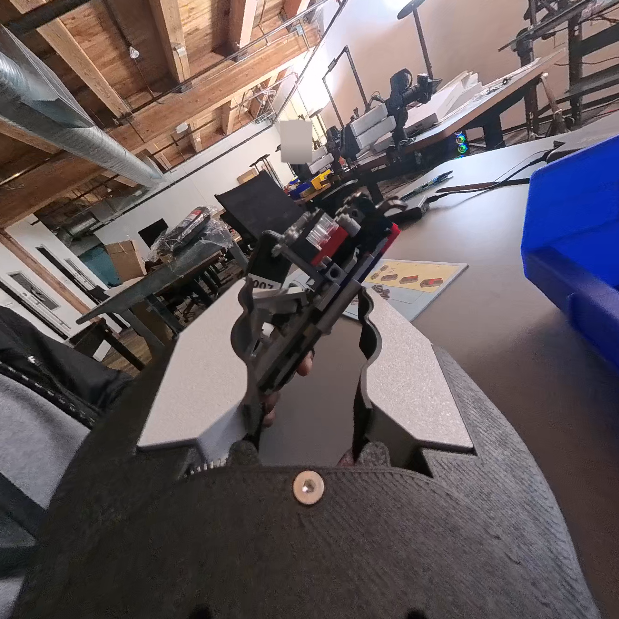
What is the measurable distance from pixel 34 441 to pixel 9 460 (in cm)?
2.1

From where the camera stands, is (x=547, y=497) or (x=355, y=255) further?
(x=355, y=255)

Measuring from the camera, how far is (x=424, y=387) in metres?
0.08

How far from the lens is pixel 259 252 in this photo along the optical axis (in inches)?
11.07

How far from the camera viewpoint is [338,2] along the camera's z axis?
413.0 centimetres

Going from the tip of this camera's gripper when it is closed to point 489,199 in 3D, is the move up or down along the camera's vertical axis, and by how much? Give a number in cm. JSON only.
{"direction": "up", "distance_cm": 15.4}

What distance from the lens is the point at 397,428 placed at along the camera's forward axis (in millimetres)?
66

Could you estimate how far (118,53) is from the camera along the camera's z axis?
11.663 feet

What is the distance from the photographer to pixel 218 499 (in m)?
0.05

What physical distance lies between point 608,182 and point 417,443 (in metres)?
0.22

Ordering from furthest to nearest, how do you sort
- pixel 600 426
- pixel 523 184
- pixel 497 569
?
pixel 523 184
pixel 600 426
pixel 497 569

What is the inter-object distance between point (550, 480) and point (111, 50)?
18.251 ft

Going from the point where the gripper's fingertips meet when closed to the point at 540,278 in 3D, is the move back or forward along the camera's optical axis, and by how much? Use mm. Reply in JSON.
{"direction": "forward", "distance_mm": 28}

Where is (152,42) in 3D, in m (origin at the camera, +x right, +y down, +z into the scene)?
(-2.243, -3.799, 3.698)

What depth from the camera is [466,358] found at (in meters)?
0.21

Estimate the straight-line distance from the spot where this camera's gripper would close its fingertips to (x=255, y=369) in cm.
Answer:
6.0

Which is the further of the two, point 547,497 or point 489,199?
point 489,199

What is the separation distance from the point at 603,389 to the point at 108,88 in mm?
5533

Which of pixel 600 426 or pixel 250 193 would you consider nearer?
pixel 600 426

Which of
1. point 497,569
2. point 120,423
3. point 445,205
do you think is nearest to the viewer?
point 497,569

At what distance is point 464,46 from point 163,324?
4.84 meters

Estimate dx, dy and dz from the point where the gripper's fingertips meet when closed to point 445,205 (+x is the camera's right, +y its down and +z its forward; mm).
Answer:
(246, -173, 314)

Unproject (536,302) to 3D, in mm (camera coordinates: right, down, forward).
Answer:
(186, -5, 213)

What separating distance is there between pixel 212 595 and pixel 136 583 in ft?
0.04

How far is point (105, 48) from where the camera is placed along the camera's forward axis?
3367 millimetres

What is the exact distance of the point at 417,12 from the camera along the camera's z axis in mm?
3279

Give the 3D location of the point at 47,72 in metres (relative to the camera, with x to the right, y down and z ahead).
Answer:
(-2.297, -2.079, 2.280)
